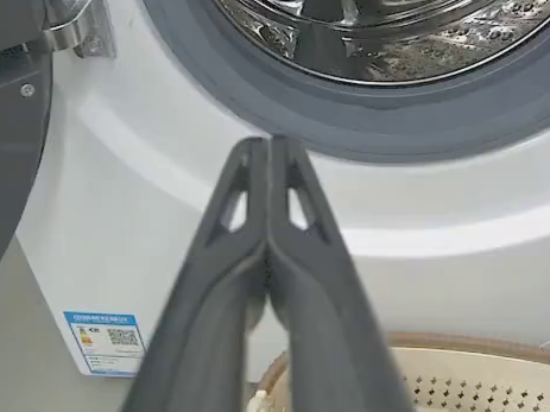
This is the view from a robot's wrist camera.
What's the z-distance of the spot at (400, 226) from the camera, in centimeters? 47.6 cm
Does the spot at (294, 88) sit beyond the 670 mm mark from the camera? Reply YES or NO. NO
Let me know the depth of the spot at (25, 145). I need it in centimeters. 36.2 cm
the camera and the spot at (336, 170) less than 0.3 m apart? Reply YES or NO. NO
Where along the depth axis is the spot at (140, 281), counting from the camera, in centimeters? 53.2 cm
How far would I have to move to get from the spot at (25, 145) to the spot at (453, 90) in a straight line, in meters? 0.312 m
